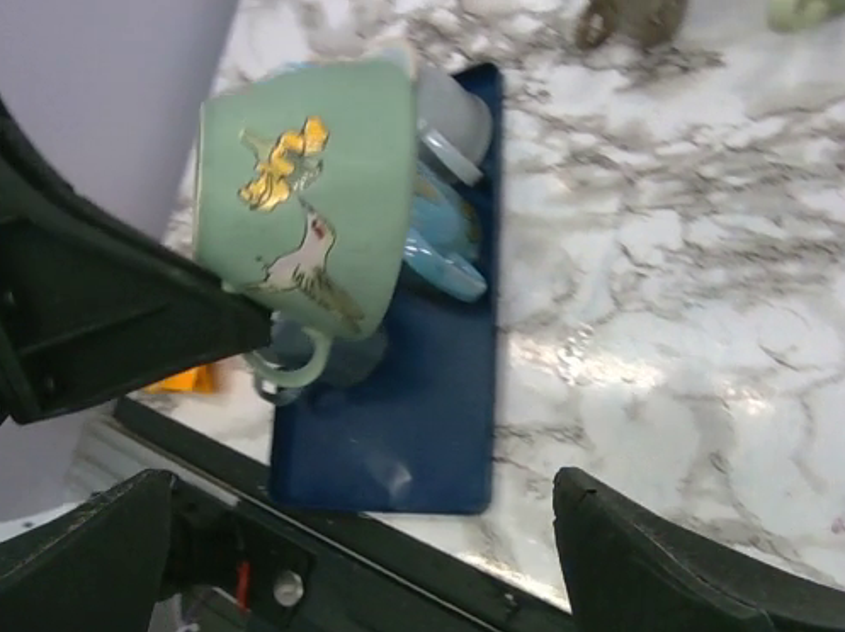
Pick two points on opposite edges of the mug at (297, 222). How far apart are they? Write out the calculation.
Real span ~ 6.4 cm
Edge pixels: (196, 220), (407, 226)
Span in the image = sqrt((407 - 196)**2 + (226 - 220)**2) = 211 px
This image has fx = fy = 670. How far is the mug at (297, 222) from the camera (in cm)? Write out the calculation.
Distance from the camera = focal length * real span / span in the image = 670 * 6.4 / 211 = 20.3 cm
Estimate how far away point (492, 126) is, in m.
0.530
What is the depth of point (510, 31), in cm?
54.0
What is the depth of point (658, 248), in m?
0.443
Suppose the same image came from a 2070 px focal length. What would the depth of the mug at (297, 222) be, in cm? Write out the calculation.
Distance from the camera = focal length * real span / span in the image = 2070 * 6.4 / 211 = 62.8 cm
